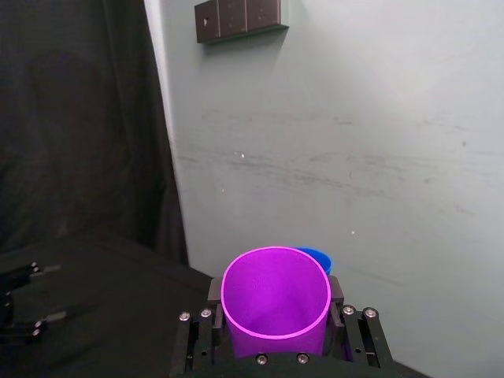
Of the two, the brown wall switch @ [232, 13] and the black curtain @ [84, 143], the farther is the black curtain.
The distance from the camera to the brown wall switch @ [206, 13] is 77 centimetres.
